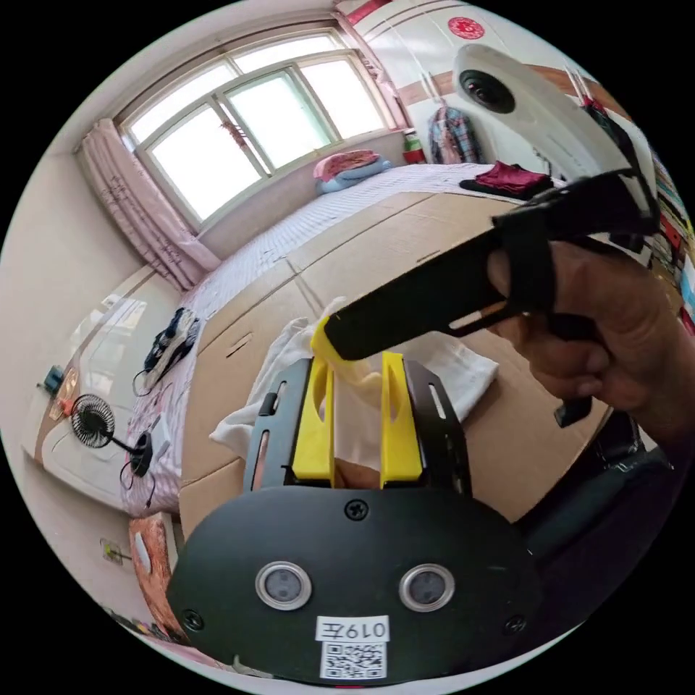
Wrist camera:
What's the z-distance of pixel (198, 437) from the camera?
(A) 38.2 centimeters (B) 125.7 centimeters (C) 84.6 centimeters (D) 56.9 centimeters
(A)
Is pixel (182, 378) nearer to the camera than pixel (491, 501), or the other way round?
(A) pixel (182, 378) (B) pixel (491, 501)
(B)
Determine whether pixel (387, 171) or pixel (226, 348) is closer to the camera.
(A) pixel (226, 348) (B) pixel (387, 171)
(A)
How far into the scene is pixel (447, 191), counting from the camera?
(A) 38.5 centimeters (B) 64.0 centimeters (C) 106.1 centimeters
(B)
Find the depth of pixel (389, 479).
(A) 6.2 centimeters (B) 9.4 centimeters
(A)
